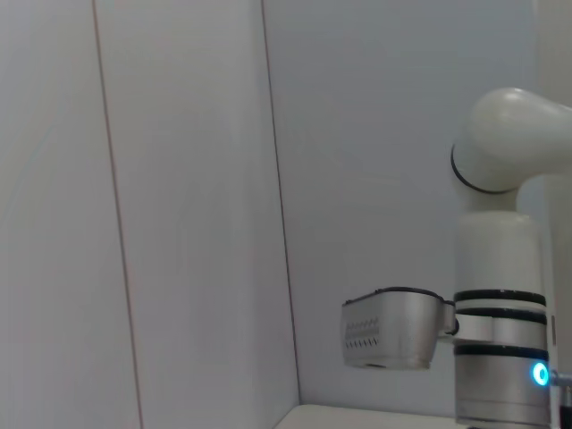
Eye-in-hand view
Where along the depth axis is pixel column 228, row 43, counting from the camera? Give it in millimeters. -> 795 millimeters
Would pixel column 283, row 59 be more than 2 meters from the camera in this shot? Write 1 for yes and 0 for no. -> 0
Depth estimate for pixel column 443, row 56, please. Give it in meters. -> 0.796 meters
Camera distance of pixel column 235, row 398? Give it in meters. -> 0.740 meters
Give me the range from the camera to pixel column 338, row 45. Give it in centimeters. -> 85.2 centimeters
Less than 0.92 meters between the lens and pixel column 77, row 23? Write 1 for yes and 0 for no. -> 1
